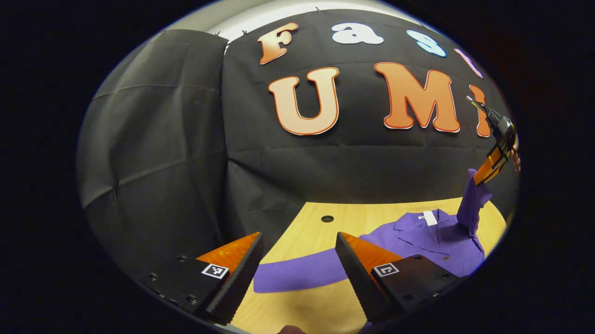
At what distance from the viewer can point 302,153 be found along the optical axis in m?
0.70

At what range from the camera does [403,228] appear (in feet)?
1.39

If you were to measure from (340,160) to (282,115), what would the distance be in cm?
36.3

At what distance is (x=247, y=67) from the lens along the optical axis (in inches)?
24.57

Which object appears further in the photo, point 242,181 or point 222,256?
point 242,181

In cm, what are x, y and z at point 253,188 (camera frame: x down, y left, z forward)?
(12.2, 25.7, 84.7)

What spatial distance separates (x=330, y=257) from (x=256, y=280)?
0.774 ft

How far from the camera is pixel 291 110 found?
0.64 metres

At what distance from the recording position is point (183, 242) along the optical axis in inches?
17.34

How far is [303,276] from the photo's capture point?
12.09 inches

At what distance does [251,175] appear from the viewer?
84.4cm

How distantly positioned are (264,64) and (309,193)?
2.774ft

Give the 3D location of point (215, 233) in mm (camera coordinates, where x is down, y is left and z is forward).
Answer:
(390, 444, 660)

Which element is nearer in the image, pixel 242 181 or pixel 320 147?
pixel 320 147

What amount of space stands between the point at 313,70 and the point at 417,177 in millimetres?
740

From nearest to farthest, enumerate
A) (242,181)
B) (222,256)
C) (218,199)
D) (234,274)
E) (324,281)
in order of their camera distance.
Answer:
(234,274) → (222,256) → (324,281) → (218,199) → (242,181)

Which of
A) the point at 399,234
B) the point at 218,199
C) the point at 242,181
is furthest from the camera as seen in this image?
the point at 242,181

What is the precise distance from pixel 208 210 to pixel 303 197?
525 millimetres

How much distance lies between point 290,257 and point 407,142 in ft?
2.17

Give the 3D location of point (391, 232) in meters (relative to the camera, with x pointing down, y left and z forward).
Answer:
(0.263, -0.351, 0.428)

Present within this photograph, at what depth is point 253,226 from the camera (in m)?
0.83

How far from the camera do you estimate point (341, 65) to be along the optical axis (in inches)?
18.33

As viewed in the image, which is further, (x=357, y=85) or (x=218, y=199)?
(x=218, y=199)
